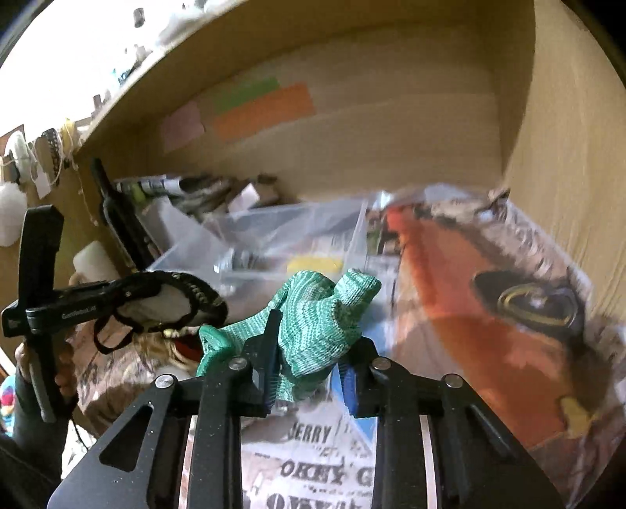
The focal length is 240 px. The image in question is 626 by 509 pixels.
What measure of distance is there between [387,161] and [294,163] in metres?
0.167

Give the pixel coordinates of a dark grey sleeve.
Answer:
(27, 415)

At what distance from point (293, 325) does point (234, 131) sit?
0.444m

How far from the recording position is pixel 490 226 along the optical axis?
291 millimetres

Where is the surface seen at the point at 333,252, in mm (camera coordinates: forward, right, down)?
(342, 37, -10)

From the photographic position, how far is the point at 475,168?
311 millimetres

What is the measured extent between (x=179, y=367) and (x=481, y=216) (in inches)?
18.53

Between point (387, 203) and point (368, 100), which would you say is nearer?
point (368, 100)

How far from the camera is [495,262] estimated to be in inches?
9.00

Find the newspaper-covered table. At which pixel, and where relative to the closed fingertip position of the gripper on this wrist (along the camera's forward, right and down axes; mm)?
(313, 450), offset (-4, 3, 92)

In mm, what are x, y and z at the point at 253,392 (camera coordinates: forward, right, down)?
(68, -17, 42)

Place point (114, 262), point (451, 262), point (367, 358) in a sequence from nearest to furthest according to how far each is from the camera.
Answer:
1. point (367, 358)
2. point (451, 262)
3. point (114, 262)

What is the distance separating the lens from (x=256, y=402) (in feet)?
0.209

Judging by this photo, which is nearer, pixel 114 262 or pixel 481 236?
pixel 481 236

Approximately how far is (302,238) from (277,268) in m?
0.075

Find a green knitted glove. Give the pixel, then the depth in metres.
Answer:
(317,313), 0.092 metres

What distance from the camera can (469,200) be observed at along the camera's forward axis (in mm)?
341

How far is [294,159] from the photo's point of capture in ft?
1.361

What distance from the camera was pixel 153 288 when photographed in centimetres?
18.8

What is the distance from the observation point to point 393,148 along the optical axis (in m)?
0.349
